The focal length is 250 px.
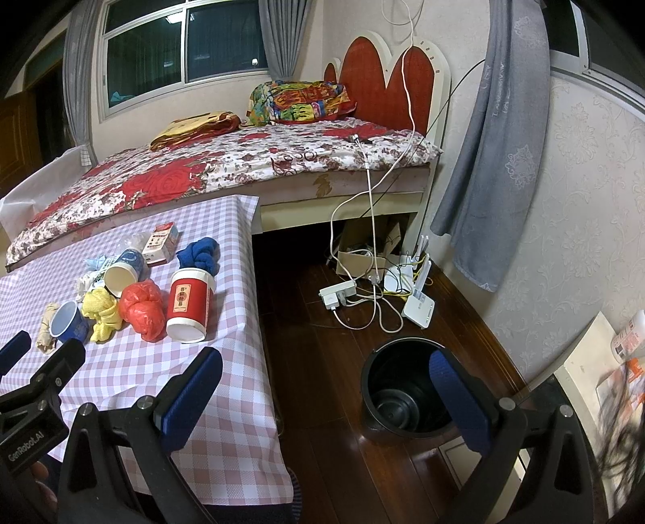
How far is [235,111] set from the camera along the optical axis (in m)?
1.694

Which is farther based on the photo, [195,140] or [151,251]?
[195,140]

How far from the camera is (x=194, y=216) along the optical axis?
21.38 inches

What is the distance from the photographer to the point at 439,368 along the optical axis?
9.6cm

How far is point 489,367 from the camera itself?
0.700 m

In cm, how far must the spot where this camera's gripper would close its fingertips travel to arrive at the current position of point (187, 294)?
22.3

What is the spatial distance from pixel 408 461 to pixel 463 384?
646mm

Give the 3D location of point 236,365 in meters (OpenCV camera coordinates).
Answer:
(-0.103, 0.103, 0.260)

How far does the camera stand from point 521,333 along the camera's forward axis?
594mm

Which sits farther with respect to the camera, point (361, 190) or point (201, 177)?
point (361, 190)

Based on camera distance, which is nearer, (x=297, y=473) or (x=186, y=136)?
(x=297, y=473)

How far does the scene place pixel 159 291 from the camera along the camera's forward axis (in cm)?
30.8

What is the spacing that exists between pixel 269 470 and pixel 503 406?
221 millimetres

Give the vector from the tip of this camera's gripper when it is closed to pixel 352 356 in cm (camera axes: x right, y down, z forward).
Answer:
(8.4, 21.7, 62.8)

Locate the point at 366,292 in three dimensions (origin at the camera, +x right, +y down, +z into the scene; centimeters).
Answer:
(15.8, 6.3, 95.6)

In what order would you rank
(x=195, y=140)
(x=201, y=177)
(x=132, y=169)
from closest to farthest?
(x=201, y=177), (x=132, y=169), (x=195, y=140)

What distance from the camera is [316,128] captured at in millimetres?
1052

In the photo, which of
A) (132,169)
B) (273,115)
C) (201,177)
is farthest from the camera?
(273,115)

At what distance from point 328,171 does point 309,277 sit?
45.8cm

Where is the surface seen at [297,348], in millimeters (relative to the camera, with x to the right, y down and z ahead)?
(-90, 230, 772)

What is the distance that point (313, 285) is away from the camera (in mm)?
985

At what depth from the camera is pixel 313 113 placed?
1196 mm

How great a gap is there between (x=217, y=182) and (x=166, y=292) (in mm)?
395

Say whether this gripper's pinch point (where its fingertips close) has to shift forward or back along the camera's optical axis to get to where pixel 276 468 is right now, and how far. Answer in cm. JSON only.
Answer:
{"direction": "forward", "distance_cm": 6.3}

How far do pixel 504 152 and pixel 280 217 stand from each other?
67.2cm

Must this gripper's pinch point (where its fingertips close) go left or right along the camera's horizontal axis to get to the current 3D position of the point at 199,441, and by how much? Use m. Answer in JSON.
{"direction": "left", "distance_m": 0.118}

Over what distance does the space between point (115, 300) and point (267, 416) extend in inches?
11.50
